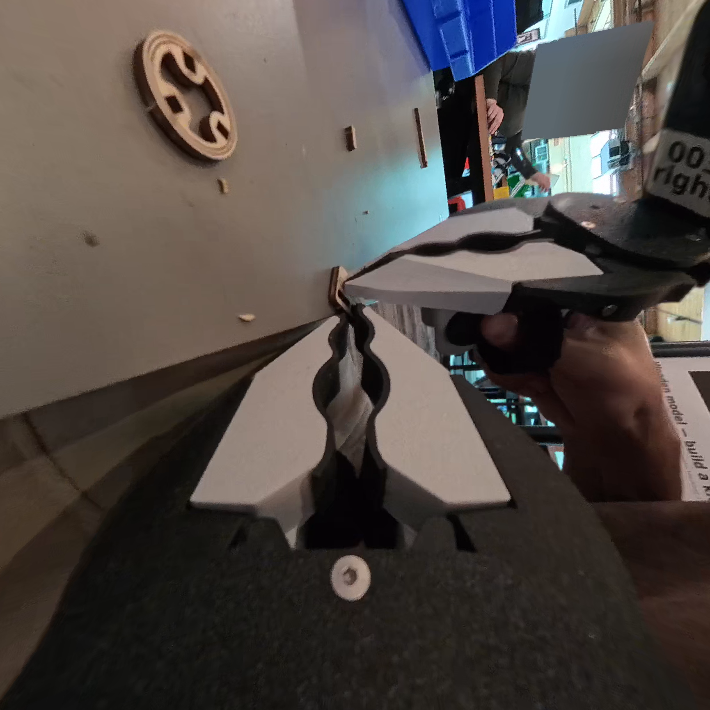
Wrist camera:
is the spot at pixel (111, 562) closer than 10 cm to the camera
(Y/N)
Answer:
Y.
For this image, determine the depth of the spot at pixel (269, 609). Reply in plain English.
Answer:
The spot at pixel (269, 609) appears at a camera distance of 4.7 cm.
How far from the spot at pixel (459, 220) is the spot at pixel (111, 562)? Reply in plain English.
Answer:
The distance of the spot at pixel (111, 562) from the spot at pixel (459, 220) is about 17.2 cm.
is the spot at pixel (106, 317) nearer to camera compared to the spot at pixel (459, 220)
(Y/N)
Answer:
Y.
